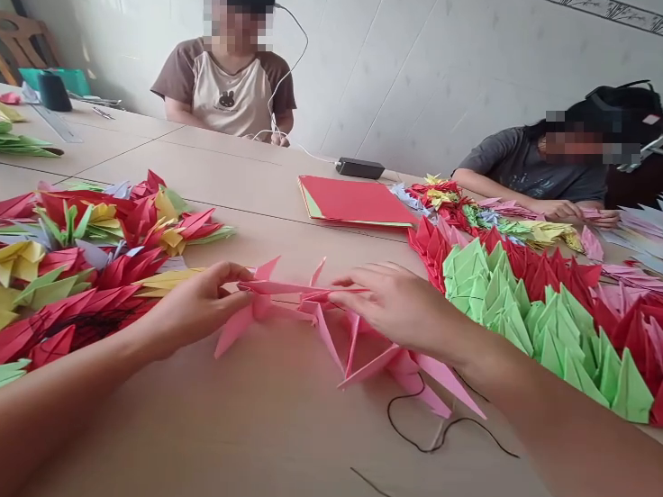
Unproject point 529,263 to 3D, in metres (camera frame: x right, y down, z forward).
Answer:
(0.341, 0.031, 0.534)

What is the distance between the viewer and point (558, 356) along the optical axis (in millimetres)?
389

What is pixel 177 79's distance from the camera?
0.83 meters

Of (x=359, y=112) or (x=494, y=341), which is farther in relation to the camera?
(x=359, y=112)

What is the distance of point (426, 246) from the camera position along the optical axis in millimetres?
534

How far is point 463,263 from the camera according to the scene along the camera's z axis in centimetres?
48.2

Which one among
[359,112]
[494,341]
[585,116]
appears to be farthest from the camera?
[359,112]

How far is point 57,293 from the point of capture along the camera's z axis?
10.03 inches

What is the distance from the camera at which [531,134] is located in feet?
3.50

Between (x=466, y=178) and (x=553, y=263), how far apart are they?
1.847 feet

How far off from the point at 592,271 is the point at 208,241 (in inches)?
29.92

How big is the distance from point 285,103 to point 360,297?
1134mm

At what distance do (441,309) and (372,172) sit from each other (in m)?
0.69

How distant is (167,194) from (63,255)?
0.672 feet

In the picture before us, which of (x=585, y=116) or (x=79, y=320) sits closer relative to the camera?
(x=79, y=320)

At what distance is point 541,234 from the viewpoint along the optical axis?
0.79 meters

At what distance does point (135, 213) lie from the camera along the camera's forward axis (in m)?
0.38

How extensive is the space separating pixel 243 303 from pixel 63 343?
14.5 centimetres

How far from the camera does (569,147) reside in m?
0.96

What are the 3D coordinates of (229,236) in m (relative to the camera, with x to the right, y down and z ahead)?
(-0.159, -0.024, 0.428)

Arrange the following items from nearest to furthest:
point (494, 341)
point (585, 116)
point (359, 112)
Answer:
point (494, 341) → point (585, 116) → point (359, 112)

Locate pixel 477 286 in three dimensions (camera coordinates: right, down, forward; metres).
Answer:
(0.206, 0.070, 0.436)

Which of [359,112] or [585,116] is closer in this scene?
[585,116]
